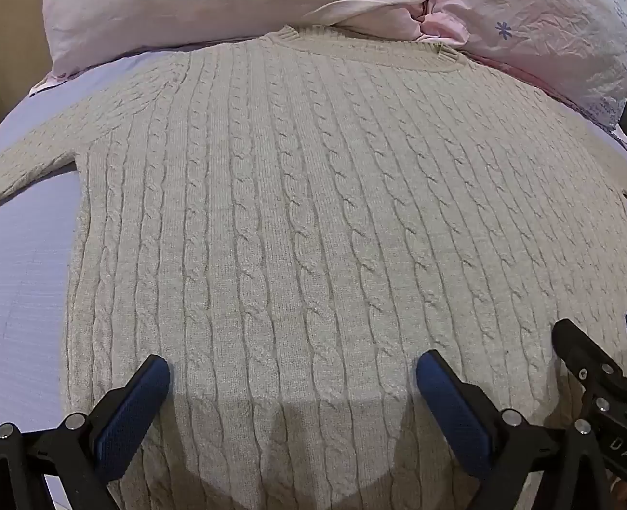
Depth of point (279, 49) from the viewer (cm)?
Approximately 24.9 centimetres.
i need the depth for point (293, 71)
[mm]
Approximately 222 millimetres.
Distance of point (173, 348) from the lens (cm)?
Approximately 11.5 centimetres.
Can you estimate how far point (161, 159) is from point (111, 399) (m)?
Approximately 0.146 metres.
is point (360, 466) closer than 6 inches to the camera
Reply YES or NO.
YES.
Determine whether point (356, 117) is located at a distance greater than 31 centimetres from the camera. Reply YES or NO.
NO.
